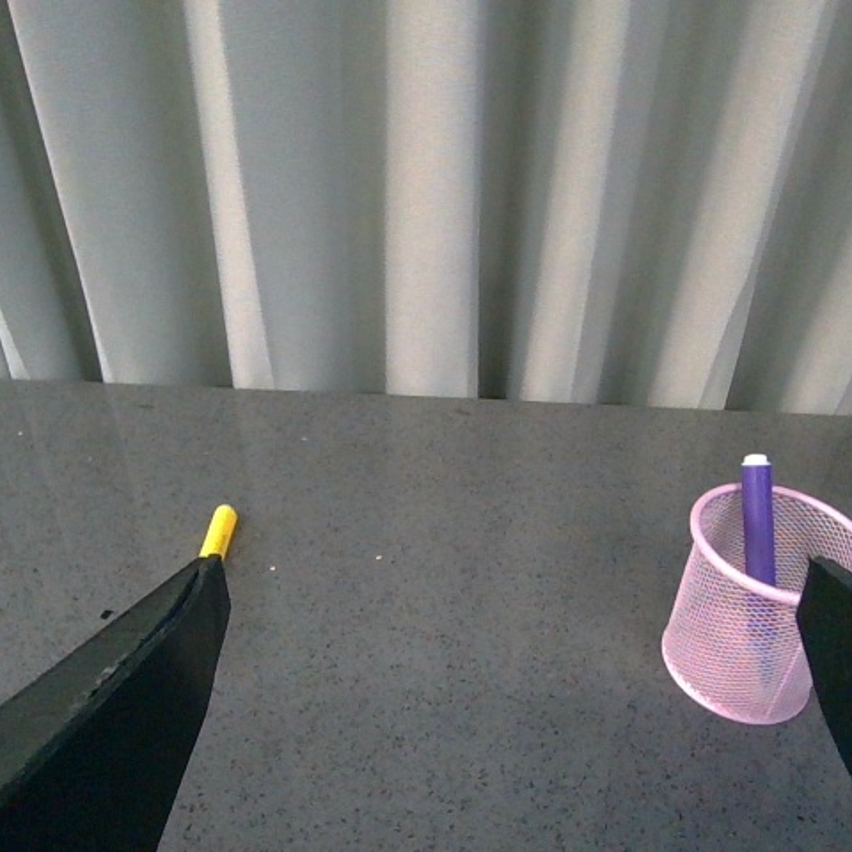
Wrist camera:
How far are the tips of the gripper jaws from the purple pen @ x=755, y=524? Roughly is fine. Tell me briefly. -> approx 31 cm
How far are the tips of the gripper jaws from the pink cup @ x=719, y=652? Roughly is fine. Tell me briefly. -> approx 30 cm
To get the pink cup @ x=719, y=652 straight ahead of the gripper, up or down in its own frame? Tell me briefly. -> The gripper should go down.
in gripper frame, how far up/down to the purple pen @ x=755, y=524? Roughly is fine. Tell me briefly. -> The gripper should go 15 cm down.
